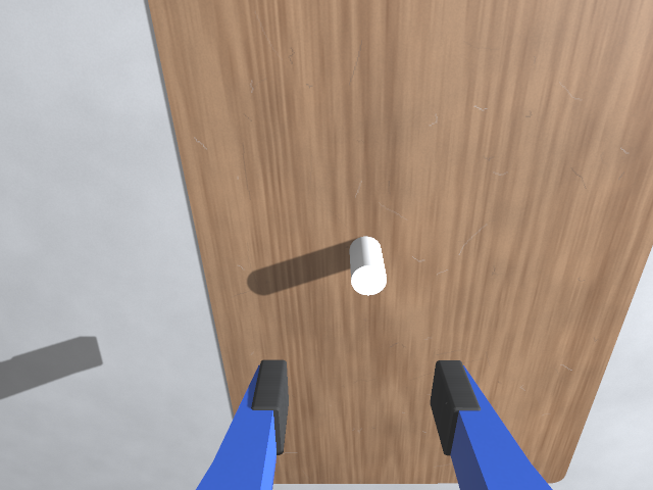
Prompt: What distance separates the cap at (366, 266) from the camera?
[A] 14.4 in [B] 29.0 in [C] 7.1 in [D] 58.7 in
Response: C

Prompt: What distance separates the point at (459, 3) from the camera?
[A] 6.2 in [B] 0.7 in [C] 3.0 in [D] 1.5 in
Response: A

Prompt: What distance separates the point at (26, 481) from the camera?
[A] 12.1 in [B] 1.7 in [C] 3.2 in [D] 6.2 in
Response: A

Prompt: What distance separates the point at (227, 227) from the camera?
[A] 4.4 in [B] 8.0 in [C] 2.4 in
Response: B

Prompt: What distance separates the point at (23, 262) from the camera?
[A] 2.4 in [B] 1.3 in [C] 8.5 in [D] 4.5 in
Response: C

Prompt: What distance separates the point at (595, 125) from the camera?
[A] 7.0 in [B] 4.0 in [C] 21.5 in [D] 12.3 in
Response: A

